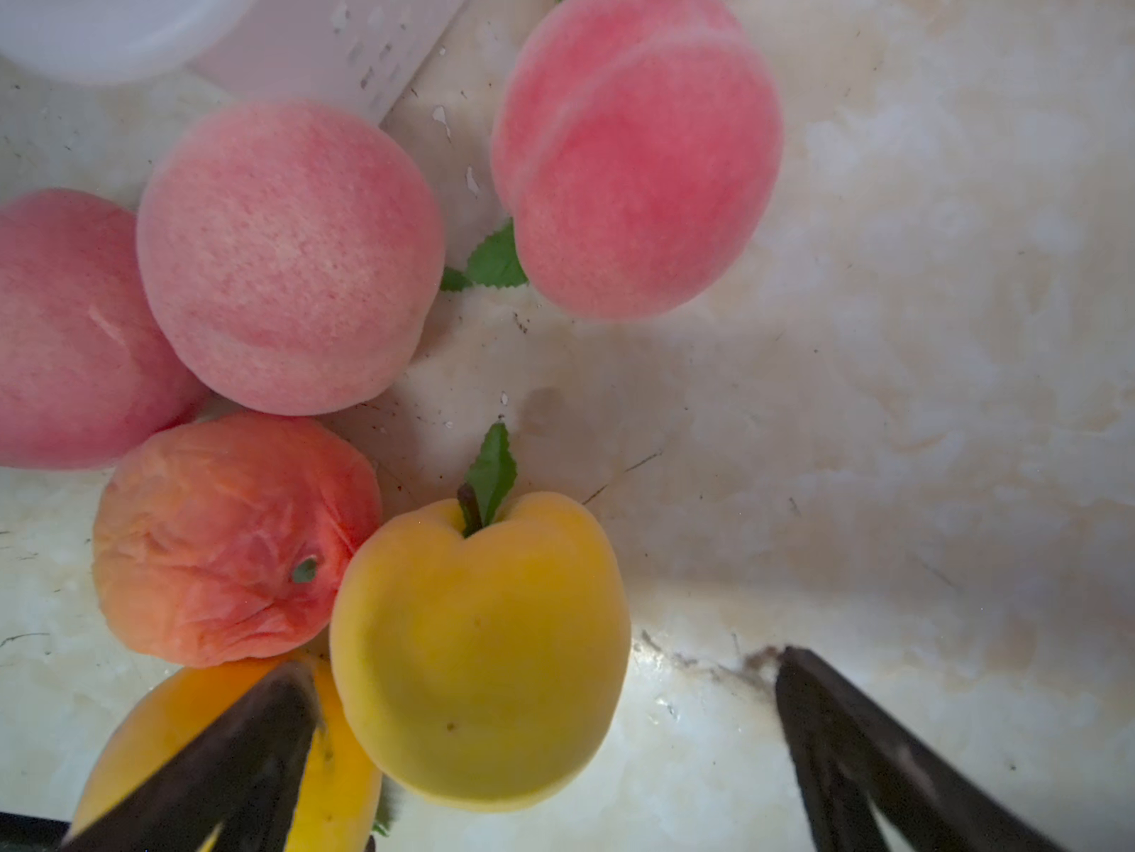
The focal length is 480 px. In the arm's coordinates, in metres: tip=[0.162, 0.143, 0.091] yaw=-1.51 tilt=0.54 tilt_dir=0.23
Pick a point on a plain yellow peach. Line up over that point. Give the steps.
Plain yellow peach: pixel (479, 647)
Where the gripper would land: (555, 649)
Offset right in the picture: about -0.017 m
Offset up in the picture: about 0.001 m
Picture right, in the arm's axes = (cos(yaw), sin(yaw)) = (cos(-1.51), sin(-1.51)) = (0.061, -0.998)
Picture up, in the arm's axes = (-sin(yaw), cos(yaw)) = (0.998, 0.061)
Move = offset right * picture right + offset up * picture up = -0.017 * (0.061, -0.998) + 0.001 * (0.998, 0.061) = (0.000, 0.017) m
New position = tip + move = (0.162, 0.143) + (0.000, 0.017) = (0.162, 0.160) m
Distance to move = sqrt(0.000^2 + 0.017^2) = 0.017 m
Lined up to begin with (within 0.02 m)? 0.017 < 0.02, so yes
